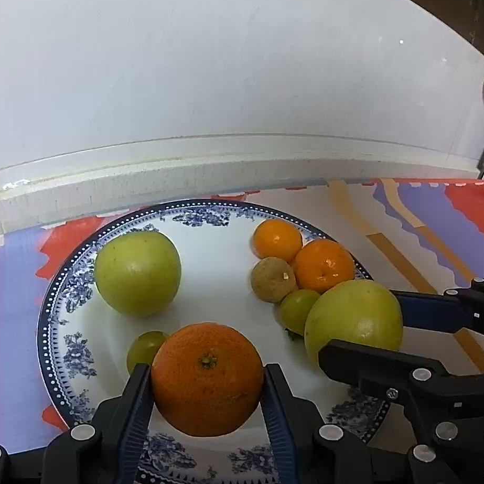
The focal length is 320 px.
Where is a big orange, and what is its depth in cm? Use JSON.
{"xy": [207, 380], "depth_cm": 9.9}
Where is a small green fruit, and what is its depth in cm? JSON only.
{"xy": [144, 347], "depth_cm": 14.9}
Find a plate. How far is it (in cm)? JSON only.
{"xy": [63, 333], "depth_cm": 16.6}
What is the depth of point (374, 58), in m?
0.227
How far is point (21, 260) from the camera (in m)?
0.212
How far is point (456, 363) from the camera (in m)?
0.179
